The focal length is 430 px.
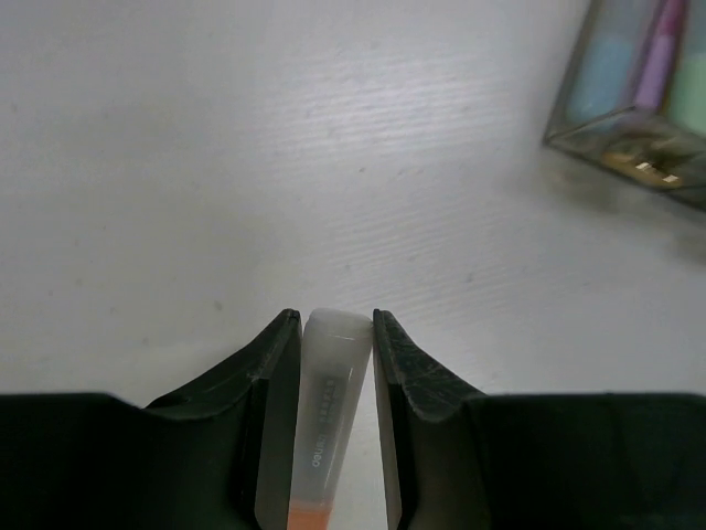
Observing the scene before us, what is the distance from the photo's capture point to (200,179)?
0.697ft

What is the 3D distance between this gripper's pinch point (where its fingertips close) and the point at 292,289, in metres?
0.078

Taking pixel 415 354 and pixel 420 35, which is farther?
pixel 420 35

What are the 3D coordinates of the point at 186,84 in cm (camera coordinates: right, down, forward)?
(-8.2, -9.1, 20.9)

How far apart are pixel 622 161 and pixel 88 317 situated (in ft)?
0.906

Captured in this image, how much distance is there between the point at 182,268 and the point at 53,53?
0.115 meters

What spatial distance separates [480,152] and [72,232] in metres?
0.210

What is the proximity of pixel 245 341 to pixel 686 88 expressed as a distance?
255mm

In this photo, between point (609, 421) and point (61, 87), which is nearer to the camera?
point (609, 421)

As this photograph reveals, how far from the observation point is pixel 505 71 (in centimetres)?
23.3

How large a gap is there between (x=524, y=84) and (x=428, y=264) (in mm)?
112

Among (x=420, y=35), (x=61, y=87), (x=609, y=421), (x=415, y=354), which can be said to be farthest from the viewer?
(x=420, y=35)

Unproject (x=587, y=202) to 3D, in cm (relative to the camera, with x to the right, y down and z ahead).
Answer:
(13.2, -3.9, 24.5)

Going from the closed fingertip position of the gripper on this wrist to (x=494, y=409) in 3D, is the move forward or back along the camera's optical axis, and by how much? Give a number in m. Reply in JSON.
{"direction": "back", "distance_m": 0.116}

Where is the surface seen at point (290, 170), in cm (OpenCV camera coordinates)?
(-3.3, -5.1, 21.9)

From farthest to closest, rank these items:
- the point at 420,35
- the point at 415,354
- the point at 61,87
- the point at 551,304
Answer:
the point at 551,304 > the point at 420,35 > the point at 61,87 > the point at 415,354

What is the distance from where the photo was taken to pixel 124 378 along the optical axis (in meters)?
0.213

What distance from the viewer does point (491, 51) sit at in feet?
0.758

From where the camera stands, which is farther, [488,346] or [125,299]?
[488,346]

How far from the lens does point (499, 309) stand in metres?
0.240

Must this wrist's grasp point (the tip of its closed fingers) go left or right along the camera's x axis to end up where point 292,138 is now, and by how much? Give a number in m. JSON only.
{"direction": "left", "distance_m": 0.026}

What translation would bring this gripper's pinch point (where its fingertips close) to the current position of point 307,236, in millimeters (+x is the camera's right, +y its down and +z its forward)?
(-19, -34, 73)

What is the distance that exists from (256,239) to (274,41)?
99mm

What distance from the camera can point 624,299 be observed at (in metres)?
0.252

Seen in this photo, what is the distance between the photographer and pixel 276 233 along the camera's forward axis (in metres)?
0.220

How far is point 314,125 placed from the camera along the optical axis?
219mm

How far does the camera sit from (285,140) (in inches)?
8.56
